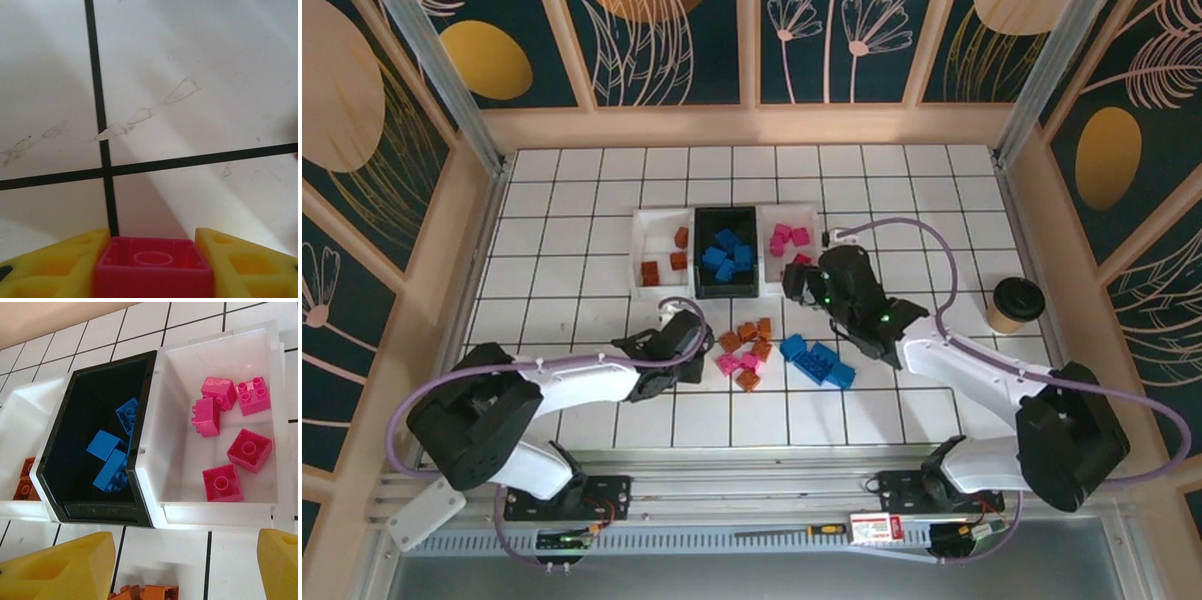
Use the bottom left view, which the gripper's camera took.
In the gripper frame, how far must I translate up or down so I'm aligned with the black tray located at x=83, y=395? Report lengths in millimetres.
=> 1 up
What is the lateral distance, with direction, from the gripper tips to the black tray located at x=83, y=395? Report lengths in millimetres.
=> 123 to the left
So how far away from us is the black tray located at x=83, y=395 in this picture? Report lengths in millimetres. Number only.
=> 307
